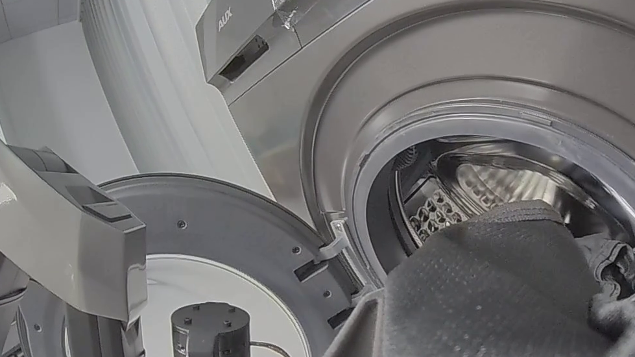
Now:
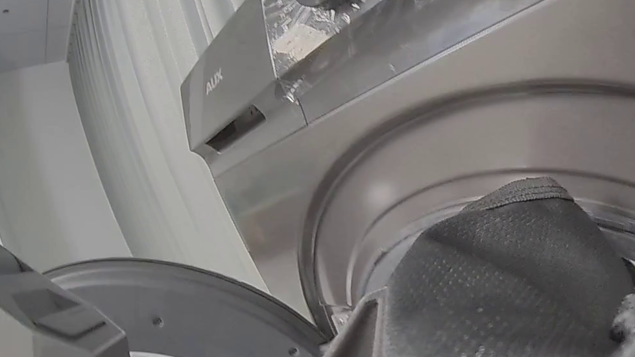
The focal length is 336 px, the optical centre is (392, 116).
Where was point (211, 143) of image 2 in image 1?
[224, 74]
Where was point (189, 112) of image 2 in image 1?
[204, 49]
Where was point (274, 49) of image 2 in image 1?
out of view
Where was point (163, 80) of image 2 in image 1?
[174, 25]
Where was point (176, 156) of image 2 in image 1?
[188, 94]
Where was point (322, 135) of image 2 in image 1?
[313, 56]
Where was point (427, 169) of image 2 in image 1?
[397, 79]
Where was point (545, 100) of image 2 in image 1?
[481, 17]
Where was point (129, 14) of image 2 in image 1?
out of view
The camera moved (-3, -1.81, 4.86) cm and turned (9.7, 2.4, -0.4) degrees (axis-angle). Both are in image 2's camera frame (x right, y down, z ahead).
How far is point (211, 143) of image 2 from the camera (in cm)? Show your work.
In image 1: (224, 74)
Lens distortion: too large to triangulate
Estimated depth: about 34.1 cm
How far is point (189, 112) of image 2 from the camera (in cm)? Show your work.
In image 1: (204, 49)
Lens distortion: too large to triangulate
Estimated depth: about 36.0 cm
